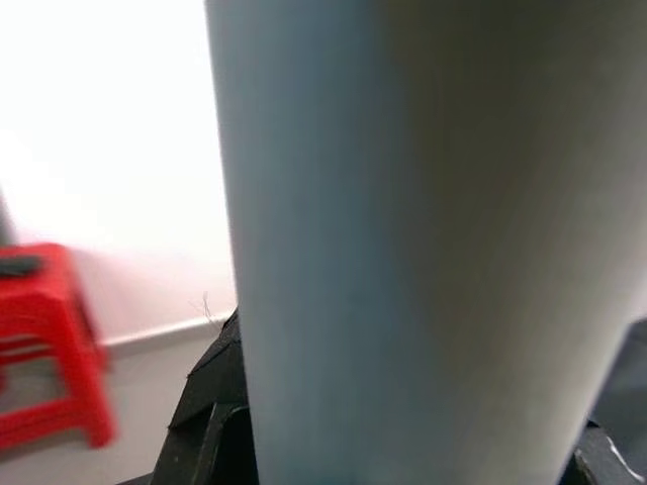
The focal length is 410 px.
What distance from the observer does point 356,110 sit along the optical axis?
0.04 meters

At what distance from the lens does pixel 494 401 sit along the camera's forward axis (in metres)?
0.05

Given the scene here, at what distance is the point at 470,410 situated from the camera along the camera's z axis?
0.05 metres

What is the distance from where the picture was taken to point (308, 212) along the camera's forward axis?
44 mm

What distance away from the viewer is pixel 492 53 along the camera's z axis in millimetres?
38

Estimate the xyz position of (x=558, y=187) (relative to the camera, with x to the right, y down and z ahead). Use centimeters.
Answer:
(2.4, -0.5, 4.1)

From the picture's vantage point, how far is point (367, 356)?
0.156 ft

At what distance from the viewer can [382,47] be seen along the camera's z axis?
4.0 cm

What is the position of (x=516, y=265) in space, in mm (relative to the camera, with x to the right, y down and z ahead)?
(20, 3, 43)

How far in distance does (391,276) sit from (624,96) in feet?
0.10

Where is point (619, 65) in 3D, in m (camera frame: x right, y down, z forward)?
(0.029, -0.017, 0.040)

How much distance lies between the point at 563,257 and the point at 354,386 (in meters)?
0.03

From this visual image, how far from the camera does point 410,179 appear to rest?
1.61 inches

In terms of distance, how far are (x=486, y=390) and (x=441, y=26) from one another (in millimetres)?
40

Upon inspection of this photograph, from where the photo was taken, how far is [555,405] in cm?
5.2

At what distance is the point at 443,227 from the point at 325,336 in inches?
0.73

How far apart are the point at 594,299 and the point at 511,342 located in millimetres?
11

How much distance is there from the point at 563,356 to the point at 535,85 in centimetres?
3.1
